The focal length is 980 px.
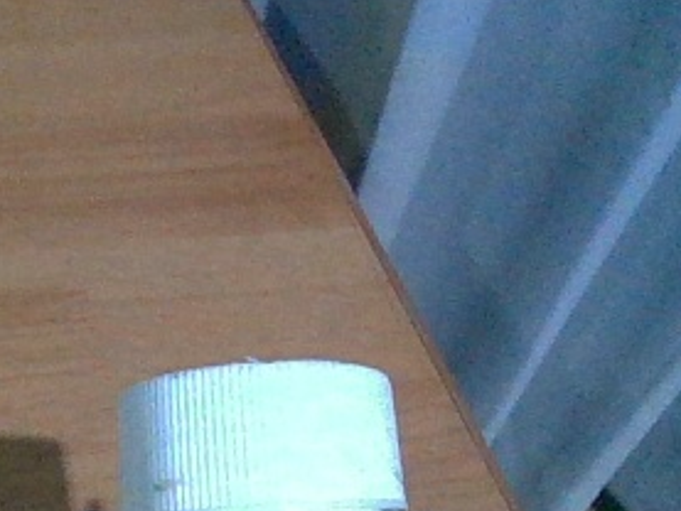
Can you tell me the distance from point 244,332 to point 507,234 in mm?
325

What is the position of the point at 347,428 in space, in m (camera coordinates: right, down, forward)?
(0.001, 0.015, 0.086)

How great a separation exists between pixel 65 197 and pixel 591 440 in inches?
20.63

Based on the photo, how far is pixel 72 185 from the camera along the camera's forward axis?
0.288 m

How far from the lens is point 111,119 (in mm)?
317

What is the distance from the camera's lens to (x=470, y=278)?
1.946 feet

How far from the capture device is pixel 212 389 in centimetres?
8.4

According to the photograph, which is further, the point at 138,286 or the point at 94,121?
the point at 94,121

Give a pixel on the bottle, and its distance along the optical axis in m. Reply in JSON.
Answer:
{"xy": [264, 470], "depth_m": 0.081}

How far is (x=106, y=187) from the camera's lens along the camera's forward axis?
0.291 m

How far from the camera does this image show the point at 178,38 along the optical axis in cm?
36.1

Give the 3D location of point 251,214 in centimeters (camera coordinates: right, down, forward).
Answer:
(-2.7, -1.2, 29.8)

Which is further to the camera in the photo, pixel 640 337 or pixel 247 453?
pixel 640 337

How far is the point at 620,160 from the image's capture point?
500mm

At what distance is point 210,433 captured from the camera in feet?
0.271

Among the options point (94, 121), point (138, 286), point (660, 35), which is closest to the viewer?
point (138, 286)

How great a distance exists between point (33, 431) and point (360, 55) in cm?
26.2
